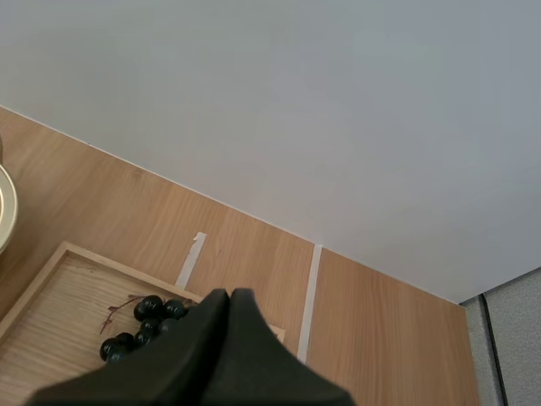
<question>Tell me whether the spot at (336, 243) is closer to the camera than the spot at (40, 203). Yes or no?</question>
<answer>no</answer>
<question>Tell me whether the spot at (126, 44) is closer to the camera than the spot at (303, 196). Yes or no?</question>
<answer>yes</answer>
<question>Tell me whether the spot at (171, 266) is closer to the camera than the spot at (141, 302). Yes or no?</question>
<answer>no</answer>
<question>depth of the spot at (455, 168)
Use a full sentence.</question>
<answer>From the lens, the spot at (455, 168) is about 37.1 centimetres away.</answer>
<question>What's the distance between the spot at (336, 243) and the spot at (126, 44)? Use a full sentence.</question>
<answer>The spot at (336, 243) and the spot at (126, 44) are 36.3 centimetres apart.</answer>
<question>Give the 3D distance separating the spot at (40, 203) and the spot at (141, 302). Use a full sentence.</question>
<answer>The estimated distance from the spot at (141, 302) to the spot at (40, 203) is 18.2 centimetres.</answer>
